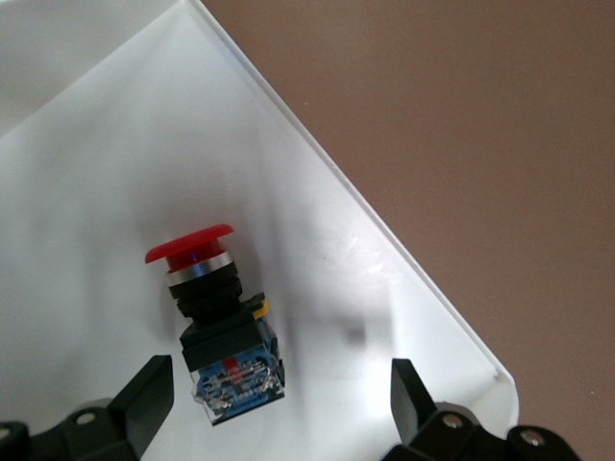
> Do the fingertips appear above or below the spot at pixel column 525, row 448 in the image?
In the image, the fingertips are above the spot at pixel column 525, row 448.
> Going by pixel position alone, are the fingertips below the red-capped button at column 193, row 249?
Yes.
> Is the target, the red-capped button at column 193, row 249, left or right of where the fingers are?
That's left.
